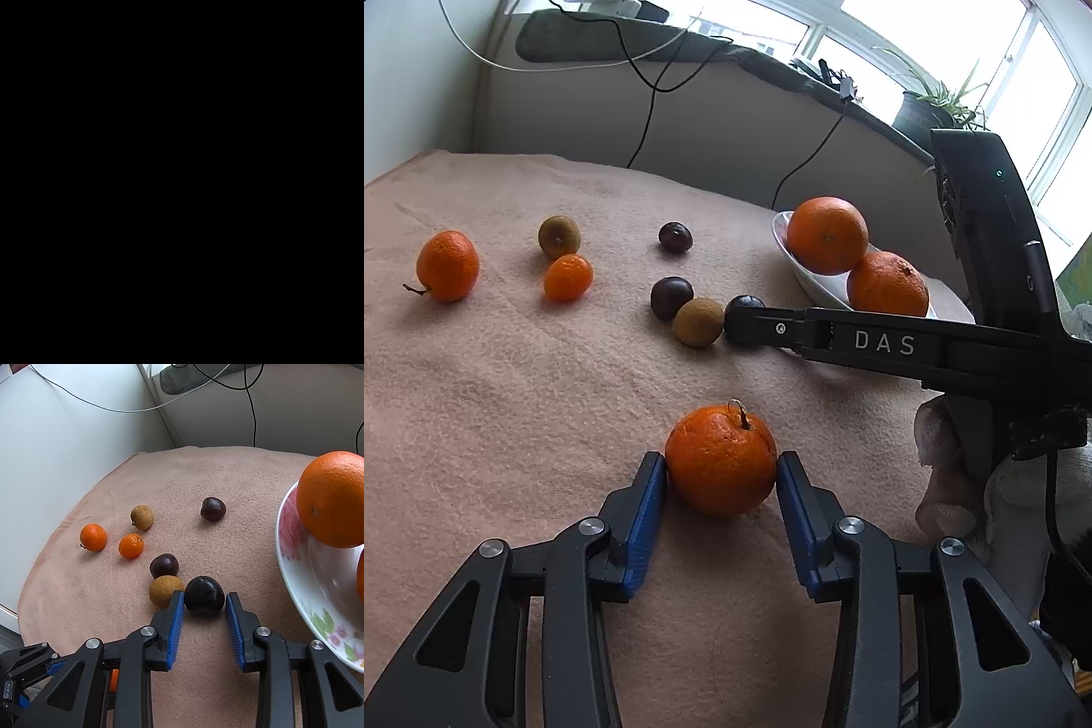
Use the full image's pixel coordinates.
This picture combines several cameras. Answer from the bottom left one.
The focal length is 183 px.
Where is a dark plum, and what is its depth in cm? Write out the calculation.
Pixel: (205, 595)
Opposite edges: (184, 595), (224, 595)
Size in pixels = 224 − 184 = 40 px
True size ≈ 2.7 cm
Distance from the camera = focal length × true size / size in pixels = 183 × 2.7 / 40 = 12.4 cm
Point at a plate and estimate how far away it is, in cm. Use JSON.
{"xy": [299, 577], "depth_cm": 9.4}
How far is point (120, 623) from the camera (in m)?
0.138
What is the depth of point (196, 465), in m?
0.253
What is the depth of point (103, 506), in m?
0.281
